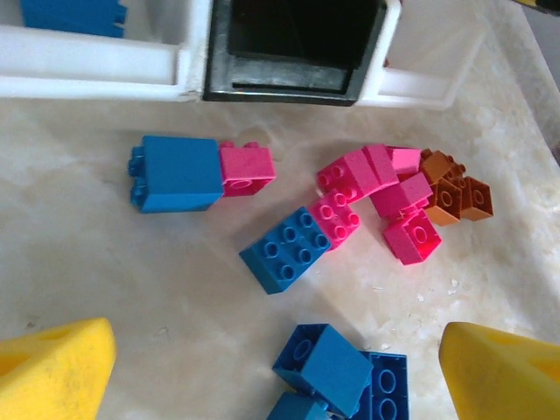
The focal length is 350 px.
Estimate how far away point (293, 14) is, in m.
0.29
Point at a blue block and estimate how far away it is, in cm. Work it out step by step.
Position in the image: (176, 171)
Opposite edges: (129, 174), (220, 174)
Size in the image = 220 - 129 = 91 px
True size ~ 4.9 cm
Distance from the camera = focal length * true size / size in the image = 350 * 4.9 / 91 = 18.8 cm
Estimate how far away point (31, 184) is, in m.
0.17
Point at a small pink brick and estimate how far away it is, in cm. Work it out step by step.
Position in the image: (335, 218)
Opposite edges: (325, 197), (346, 238)
Size in the image = sqrt((346 - 325)**2 + (238 - 197)**2) = 46 px
True size ~ 3.0 cm
Distance from the camera = focal length * true size / size in the image = 350 * 3.0 / 46 = 22.8 cm
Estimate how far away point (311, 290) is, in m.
0.23
